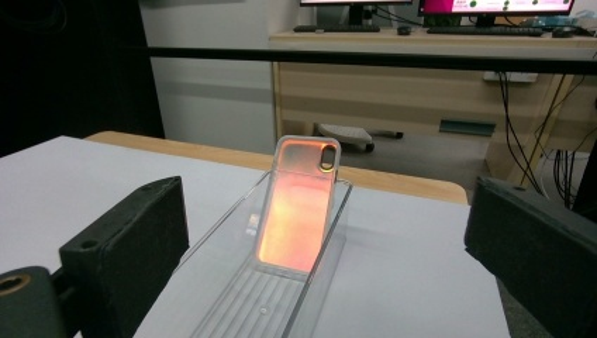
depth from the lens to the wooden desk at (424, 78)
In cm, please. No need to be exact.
130 centimeters
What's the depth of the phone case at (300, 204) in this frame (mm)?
328 millimeters
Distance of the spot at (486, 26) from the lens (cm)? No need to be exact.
148 centimeters
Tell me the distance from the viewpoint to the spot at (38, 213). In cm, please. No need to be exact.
41 centimeters
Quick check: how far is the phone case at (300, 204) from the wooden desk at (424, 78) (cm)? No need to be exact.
119 centimeters
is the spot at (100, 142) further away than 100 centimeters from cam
no
